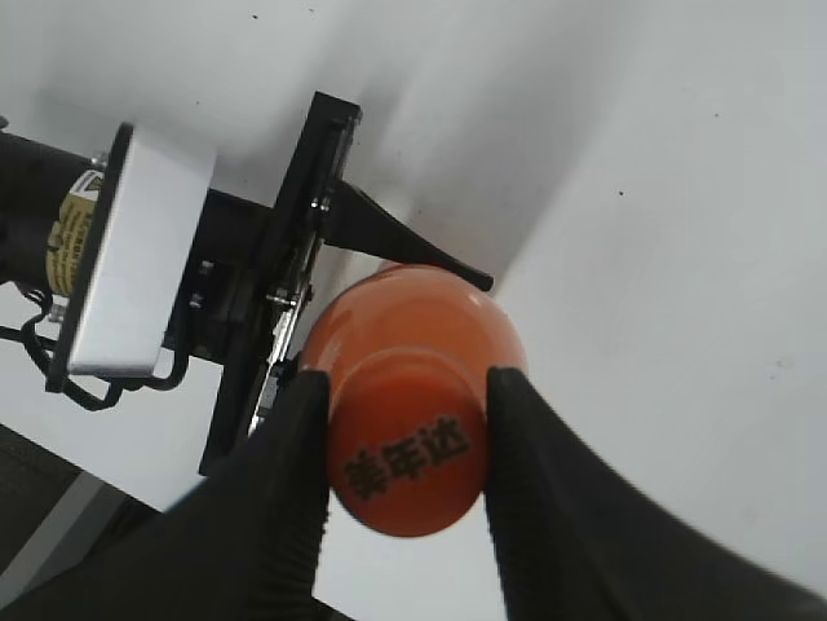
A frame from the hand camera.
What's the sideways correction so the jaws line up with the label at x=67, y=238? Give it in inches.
From here, 4.8 in left.
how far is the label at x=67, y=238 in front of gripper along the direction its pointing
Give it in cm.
I'd say 12.0 cm.
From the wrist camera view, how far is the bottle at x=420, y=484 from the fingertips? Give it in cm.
I estimate 1.4 cm.
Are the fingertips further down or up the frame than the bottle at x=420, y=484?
In the frame, the fingertips appear further up.
